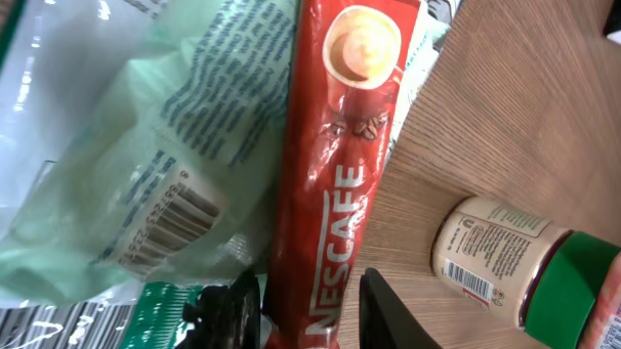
Does the spot at <209, 92> or the spot at <551, 252> sit farther from the camera? Answer: The spot at <551, 252>
Depth-wise, the spot at <220, 50> or the spot at <446, 72>: which comes first? Answer: The spot at <220, 50>
Depth of the spot at <71, 199> from the viewer? In centimetres, please. Answer: 8.6 centimeters
Could you estimate how far the spot at <9, 228> is from the camera? In centimetres, please. Answer: 8.4 centimeters
How far would I have to move to get from the spot at <326, 182> to the spot at <9, 228> in a straight line? In centimetres, please. Answer: 8.1 centimeters
